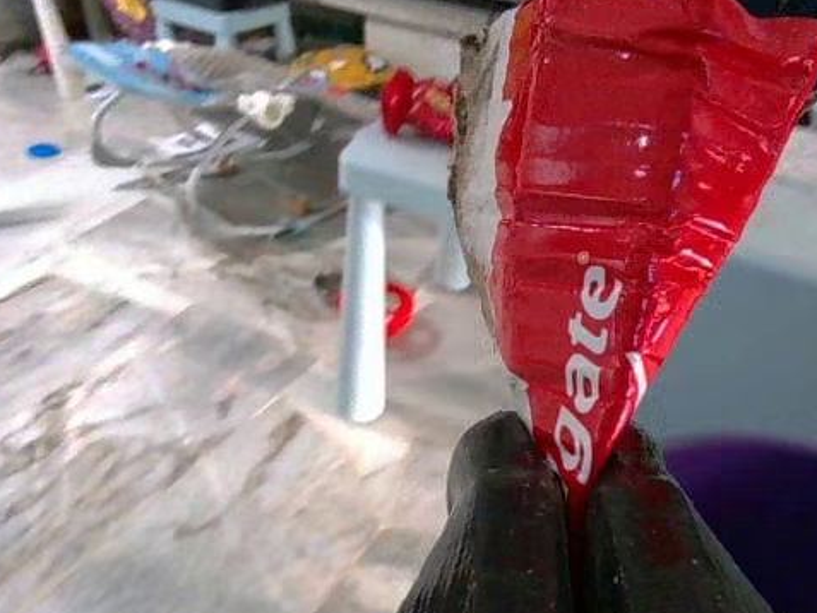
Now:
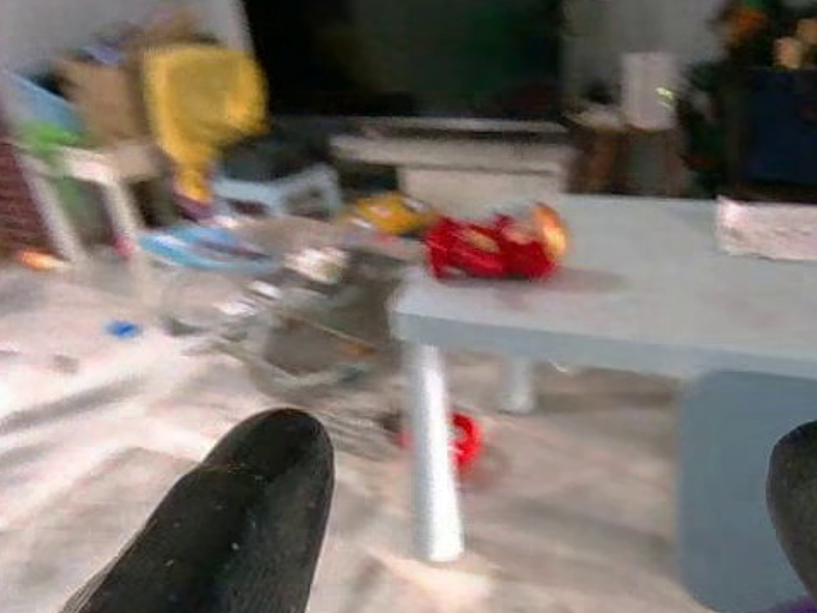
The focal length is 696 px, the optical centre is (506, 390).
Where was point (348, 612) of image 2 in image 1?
[267, 458]
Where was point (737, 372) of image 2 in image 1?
hidden
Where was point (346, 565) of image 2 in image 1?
[269, 415]
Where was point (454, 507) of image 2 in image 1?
[379, 369]
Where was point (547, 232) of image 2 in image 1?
hidden
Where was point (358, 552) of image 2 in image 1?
[282, 404]
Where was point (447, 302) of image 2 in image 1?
[398, 160]
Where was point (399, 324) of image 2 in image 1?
[345, 174]
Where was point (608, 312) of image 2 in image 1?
hidden
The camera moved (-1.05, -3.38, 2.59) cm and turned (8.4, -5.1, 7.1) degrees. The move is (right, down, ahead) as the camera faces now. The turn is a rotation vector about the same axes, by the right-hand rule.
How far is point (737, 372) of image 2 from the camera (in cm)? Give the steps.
Match in image 1: hidden, so can't triangulate
Estimated depth ≈ 43.6 cm
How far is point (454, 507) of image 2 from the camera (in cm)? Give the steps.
Match in image 1: (379, 369)
Lens distortion: small
Without the rotation = (379, 369) rotated by (-8.4, 5.1, -7.1) degrees = (446, 483)
Shift in y = 483 - 507 = -24 px
Pixels from centre = 483 - 390 = 93 px
Depth = (focal length × move down - pixels from centre × move ahead) / shift = (696 × (-3.38) - 93 × 2.59) / (-24) = (-2352.48 - 240.87) / (-24) = -2593.35 / (-24) = 108.1 cm
